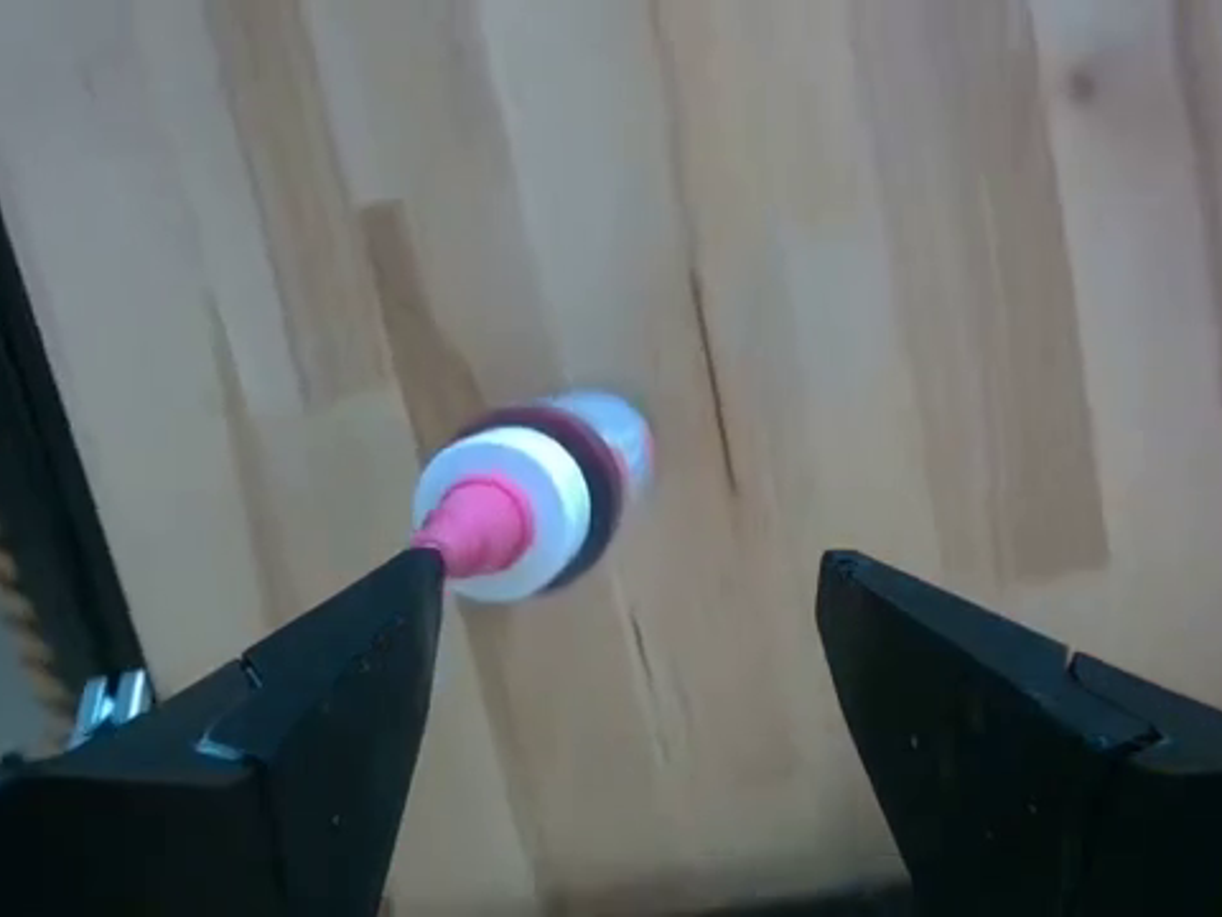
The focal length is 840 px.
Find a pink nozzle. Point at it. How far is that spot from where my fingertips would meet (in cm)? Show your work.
Where the fingertips would meet: at (648, 597), depth ≈ 10.9 cm
Pink nozzle: at (479, 523), depth ≈ 11.8 cm
Forward = object depth - fingertip depth = 11.8 - 10.9 = 0.9 cm
Right of the fingertips ≈ -2.3 cm
Down from the fingertips ≈ -0.9 cm
Total distance = √(forward² + right² + down²) = √(0.9² + (-2.3)² + (-0.9)²) = 2.6 cm
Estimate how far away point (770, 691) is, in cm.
23.0
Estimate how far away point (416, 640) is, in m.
0.094
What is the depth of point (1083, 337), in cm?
21.2
